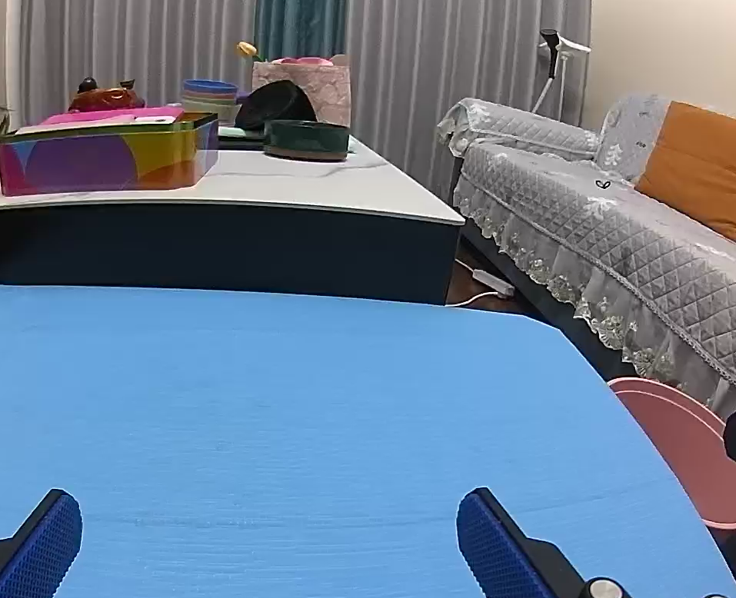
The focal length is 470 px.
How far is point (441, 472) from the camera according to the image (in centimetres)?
29.4

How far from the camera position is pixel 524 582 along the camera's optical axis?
7.5cm

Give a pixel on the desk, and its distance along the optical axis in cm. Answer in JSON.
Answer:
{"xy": [271, 413], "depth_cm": 32.0}

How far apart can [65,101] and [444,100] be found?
1.852 metres

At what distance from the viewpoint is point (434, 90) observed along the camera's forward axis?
2178 millimetres

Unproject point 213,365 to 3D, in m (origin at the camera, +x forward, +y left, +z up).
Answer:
(0.358, 0.122, -0.052)

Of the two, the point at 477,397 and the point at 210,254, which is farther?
the point at 210,254

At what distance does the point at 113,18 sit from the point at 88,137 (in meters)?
1.958

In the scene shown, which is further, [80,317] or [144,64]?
[144,64]

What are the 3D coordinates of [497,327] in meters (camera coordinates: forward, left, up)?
(0.511, -0.144, -0.028)

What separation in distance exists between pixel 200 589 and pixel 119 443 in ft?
0.399

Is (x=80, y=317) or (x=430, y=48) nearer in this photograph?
(x=80, y=317)

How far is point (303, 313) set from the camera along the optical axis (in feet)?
1.509

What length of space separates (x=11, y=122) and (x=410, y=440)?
2073 mm

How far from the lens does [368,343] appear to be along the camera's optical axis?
1.414 feet

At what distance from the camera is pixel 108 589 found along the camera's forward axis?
0.170 m

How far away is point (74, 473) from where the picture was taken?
22.9 cm

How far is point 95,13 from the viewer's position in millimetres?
1690
